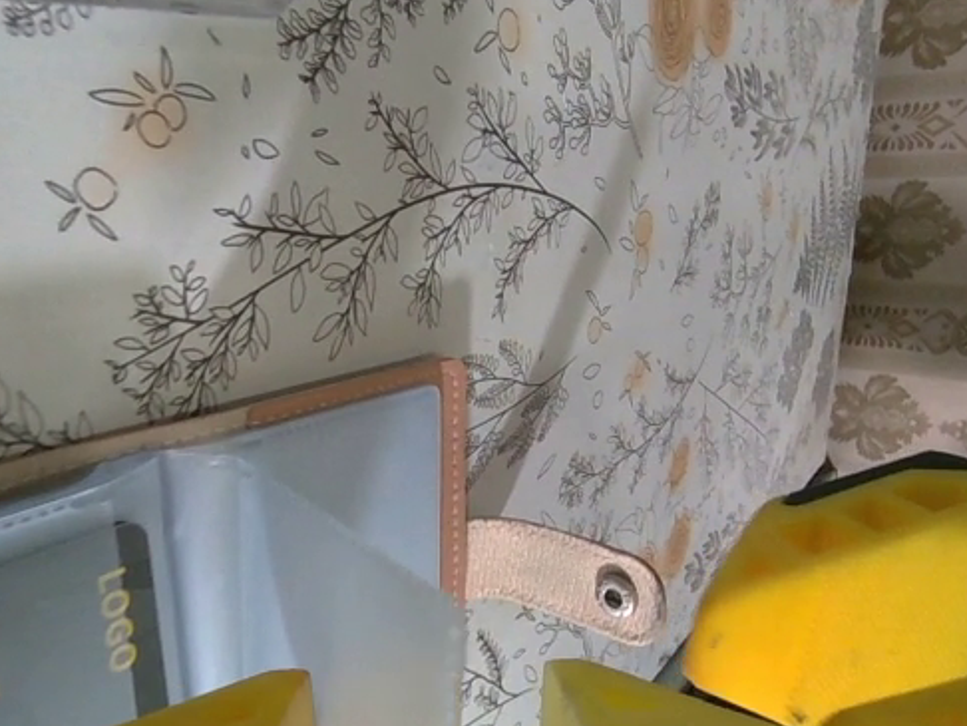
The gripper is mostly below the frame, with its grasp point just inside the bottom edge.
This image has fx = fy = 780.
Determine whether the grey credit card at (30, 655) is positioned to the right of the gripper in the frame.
no
